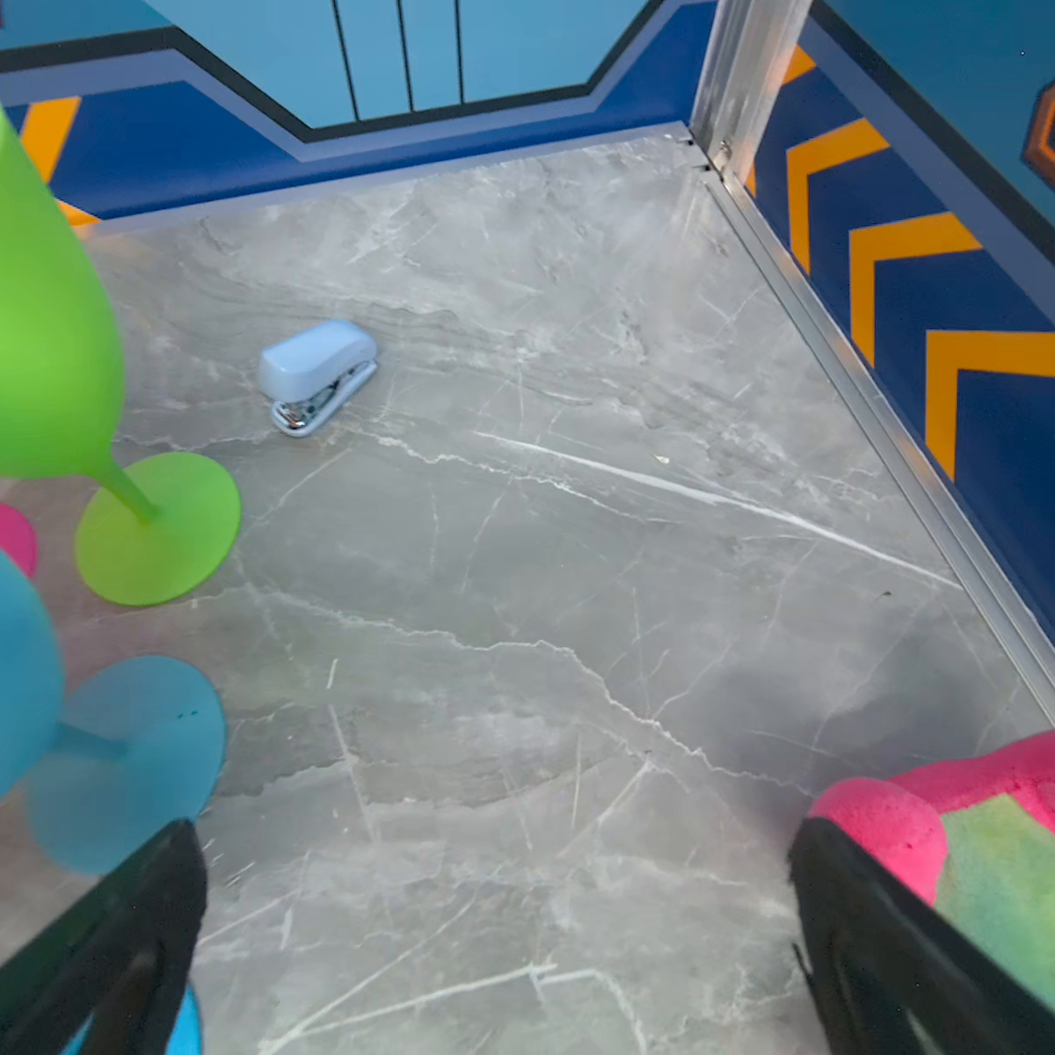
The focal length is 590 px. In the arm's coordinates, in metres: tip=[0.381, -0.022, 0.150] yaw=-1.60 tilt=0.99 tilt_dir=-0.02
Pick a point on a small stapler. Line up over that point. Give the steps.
Small stapler: at (321, 374)
Where the gripper would land: (507, 869)
Gap right in the image ≈ -0.090 m
Gap up in the image ≈ 0.190 m
Image right, in the arm's axes = (cos(yaw), sin(yaw)) = (cos(-1.60), sin(-1.60)) = (-0.029, -1.000)
Image up, in the arm's axes = (-sin(yaw), cos(yaw)) = (1.000, -0.029)
Move = gap right × image right + gap up × image up = -0.090 × (-0.029, -1.000) + 0.190 × (1.000, -0.029) = (0.193, 0.084) m
Goal = tip + move = (0.381, -0.022) + (0.193, 0.084) = (0.574, 0.062) m
Distance to move = √(0.193² + 0.084²) = 0.210 m
Lined up before moving (within 0.02 m)? 0.210 ≥ 0.02, so no
